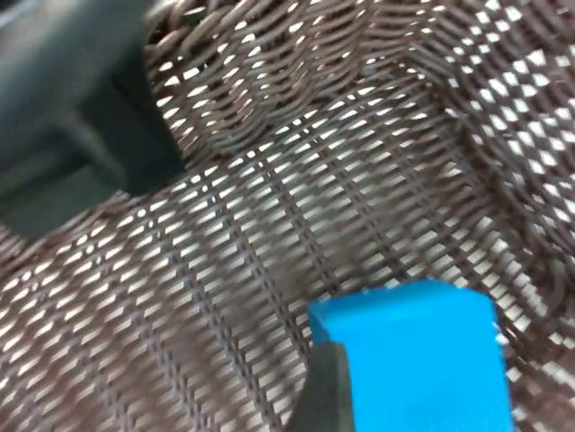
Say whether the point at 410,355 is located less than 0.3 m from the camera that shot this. yes
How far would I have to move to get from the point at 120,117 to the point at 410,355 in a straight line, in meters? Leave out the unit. 0.117
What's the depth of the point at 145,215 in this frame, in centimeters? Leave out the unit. 26.6
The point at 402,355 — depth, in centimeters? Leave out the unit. 17.4
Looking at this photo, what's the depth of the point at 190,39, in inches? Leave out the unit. 7.2
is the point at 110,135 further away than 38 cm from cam no
